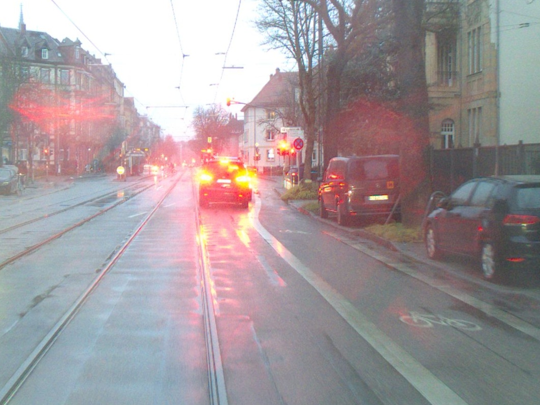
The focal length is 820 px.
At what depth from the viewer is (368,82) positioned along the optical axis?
45218 millimetres

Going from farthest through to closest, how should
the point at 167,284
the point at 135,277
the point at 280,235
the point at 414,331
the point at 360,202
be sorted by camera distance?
the point at 360,202, the point at 280,235, the point at 135,277, the point at 167,284, the point at 414,331

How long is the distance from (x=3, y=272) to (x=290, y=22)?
30620 mm

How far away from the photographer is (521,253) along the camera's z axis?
11.6m

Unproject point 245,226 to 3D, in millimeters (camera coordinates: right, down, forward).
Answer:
(-631, 574, 20840)

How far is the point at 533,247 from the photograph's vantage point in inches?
455

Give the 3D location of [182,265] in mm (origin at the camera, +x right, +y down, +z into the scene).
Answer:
(-1349, 923, 12581)

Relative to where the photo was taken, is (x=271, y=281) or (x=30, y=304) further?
(x=271, y=281)

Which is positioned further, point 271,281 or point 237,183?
point 237,183

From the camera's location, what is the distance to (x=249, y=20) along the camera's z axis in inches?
1639

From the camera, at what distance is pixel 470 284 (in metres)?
11.8

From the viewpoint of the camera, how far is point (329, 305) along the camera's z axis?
369 inches

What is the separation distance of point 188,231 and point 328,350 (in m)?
11.8

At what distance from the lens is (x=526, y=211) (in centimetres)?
1173

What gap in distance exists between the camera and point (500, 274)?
1197 centimetres

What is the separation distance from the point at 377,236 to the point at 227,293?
341 inches

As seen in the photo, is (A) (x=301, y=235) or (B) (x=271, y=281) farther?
(A) (x=301, y=235)

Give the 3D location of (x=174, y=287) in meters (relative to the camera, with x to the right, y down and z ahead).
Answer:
(-1.19, 1.01, 10.23)

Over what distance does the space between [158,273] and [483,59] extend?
115 ft

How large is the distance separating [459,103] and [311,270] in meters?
36.1

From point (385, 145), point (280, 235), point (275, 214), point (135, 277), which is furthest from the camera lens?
point (385, 145)

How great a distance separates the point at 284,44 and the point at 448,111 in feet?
37.6

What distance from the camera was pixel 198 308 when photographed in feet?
28.9
